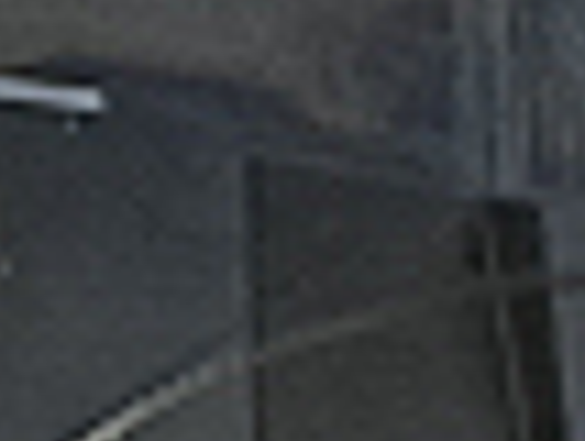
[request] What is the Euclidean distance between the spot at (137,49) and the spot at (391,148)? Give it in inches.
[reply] 9.4 in.
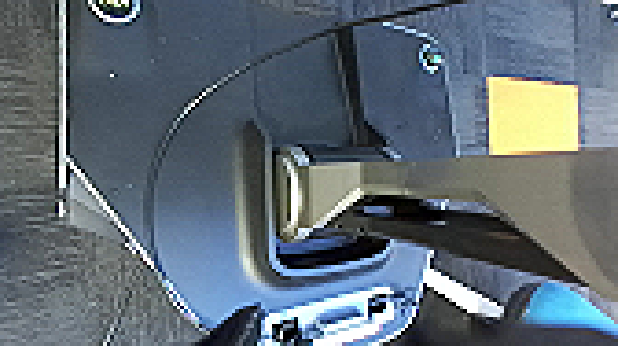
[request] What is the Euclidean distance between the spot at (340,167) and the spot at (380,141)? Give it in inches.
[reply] 10.0 in.
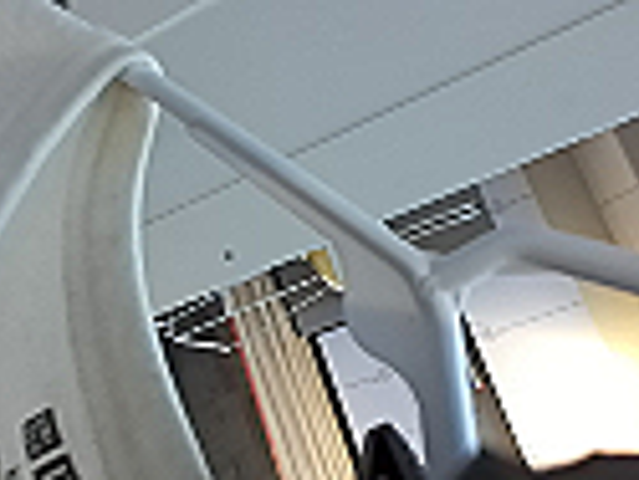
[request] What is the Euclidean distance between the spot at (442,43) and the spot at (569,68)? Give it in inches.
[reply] 4.6 in.
